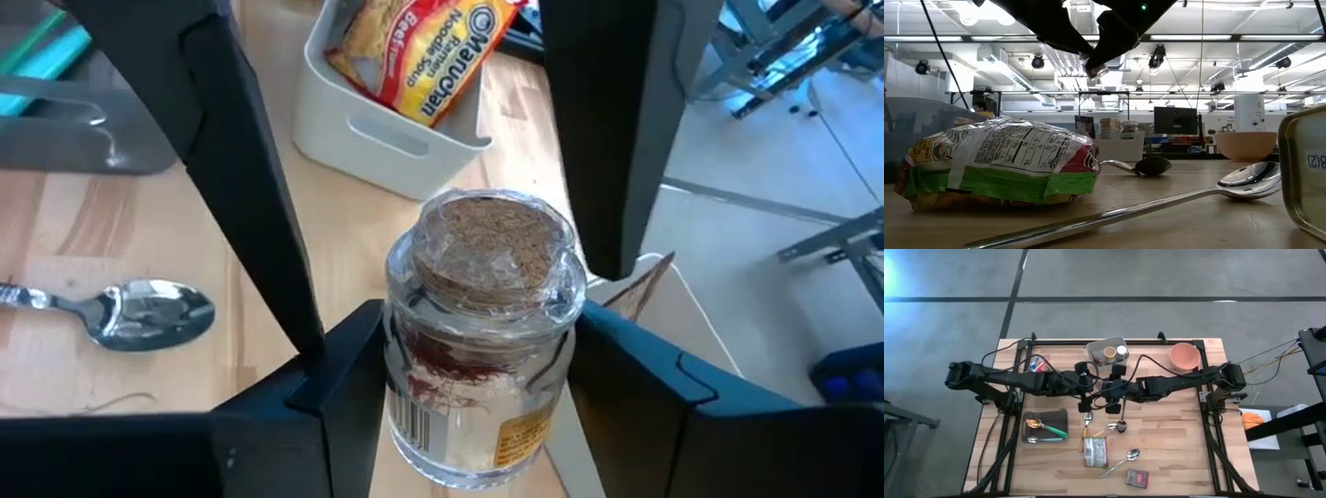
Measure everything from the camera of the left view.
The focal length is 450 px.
> What's the depth to the noodle packet seen at x=430, y=62? (Unit: cm) Number only.
35.7
> What's the depth to the spot at x=790, y=287? (Unit: cm) Number only.
242.1
> What's the depth to the spot at x=49, y=349? (Unit: cm) Number only.
21.6
